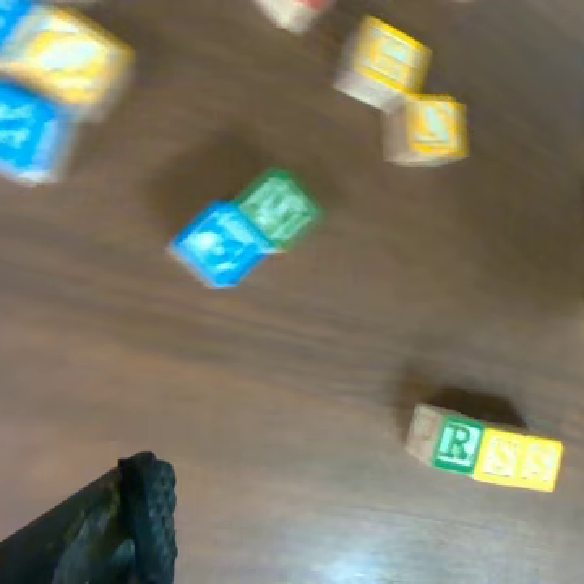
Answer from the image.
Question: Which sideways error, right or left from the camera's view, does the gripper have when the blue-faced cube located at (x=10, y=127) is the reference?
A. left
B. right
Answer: B. right

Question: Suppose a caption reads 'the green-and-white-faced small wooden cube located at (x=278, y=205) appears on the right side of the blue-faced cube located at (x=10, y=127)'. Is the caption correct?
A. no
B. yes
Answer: B. yes

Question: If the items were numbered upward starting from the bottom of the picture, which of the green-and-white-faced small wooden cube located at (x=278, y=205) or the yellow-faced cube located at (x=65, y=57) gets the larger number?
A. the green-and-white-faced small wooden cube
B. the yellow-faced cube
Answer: B. the yellow-faced cube

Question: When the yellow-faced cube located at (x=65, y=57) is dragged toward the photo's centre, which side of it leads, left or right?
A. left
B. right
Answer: B. right

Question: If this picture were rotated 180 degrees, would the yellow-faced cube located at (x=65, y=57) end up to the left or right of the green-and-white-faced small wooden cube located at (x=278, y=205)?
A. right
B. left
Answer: A. right

